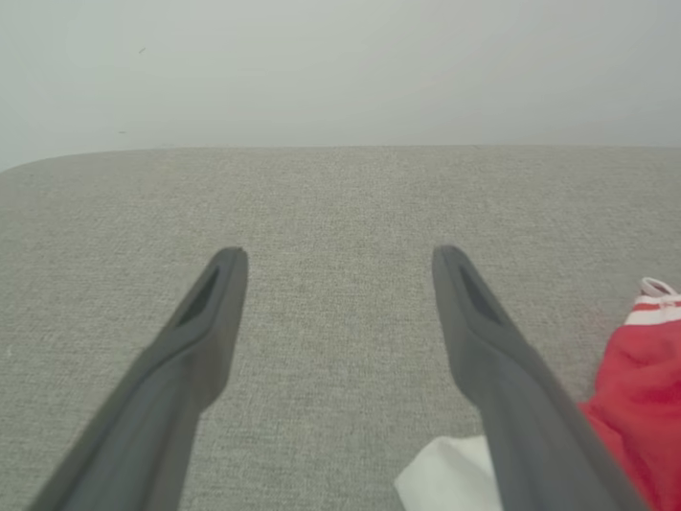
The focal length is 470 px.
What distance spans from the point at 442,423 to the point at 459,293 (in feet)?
0.402

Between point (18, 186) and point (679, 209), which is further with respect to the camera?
point (18, 186)

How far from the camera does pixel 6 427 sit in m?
0.209

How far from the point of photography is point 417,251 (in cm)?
28.1

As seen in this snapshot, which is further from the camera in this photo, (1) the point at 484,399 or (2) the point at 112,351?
(2) the point at 112,351

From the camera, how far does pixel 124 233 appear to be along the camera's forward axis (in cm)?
31.9

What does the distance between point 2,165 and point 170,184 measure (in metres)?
0.516

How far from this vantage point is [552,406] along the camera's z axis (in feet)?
0.218

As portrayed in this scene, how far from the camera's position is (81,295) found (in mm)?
271

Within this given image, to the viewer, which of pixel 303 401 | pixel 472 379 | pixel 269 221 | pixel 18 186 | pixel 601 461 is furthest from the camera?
pixel 18 186

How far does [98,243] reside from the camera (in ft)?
1.023

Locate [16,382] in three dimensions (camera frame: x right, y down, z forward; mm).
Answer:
(-153, 60, 226)

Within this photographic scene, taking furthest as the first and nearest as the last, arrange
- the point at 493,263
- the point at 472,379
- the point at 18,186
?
the point at 18,186 → the point at 493,263 → the point at 472,379

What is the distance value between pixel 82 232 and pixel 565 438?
13.32 inches

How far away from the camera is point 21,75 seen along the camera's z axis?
2.034ft

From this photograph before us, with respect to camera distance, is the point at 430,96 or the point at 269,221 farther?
the point at 430,96

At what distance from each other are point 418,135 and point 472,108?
0.253 feet

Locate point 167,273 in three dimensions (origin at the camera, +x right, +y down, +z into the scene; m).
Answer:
(-0.102, 0.010, 0.280)

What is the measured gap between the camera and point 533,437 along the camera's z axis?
0.064m

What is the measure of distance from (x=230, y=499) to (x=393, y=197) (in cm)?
22.0

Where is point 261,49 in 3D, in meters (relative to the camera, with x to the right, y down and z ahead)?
(-0.099, -0.255, 0.568)

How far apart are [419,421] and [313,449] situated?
4.4 centimetres

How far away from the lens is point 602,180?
344 mm
